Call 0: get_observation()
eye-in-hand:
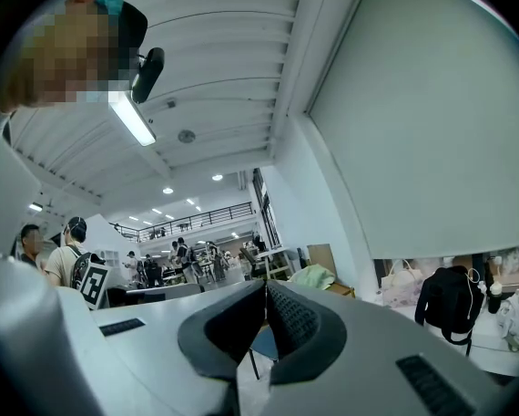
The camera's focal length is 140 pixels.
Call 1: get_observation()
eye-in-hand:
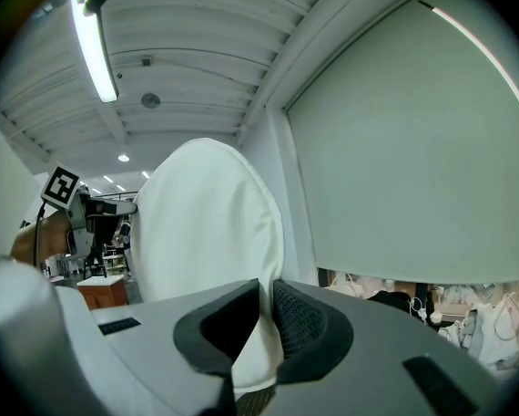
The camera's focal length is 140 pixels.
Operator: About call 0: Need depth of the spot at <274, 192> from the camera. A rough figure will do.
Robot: 3.1 m
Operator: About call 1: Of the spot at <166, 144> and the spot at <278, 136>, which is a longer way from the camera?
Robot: the spot at <166, 144>
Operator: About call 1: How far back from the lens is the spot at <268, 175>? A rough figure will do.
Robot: 1.6 m
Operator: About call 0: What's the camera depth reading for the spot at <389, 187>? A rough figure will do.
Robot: 0.8 m
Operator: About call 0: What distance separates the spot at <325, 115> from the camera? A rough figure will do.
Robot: 1.2 m
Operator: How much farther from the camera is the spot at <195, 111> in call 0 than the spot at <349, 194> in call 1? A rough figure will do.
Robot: 0.5 m
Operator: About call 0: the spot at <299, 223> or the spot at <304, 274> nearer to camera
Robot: the spot at <304, 274>
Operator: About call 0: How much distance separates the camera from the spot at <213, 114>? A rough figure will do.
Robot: 1.6 m
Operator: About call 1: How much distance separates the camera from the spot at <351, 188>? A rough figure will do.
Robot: 0.9 m
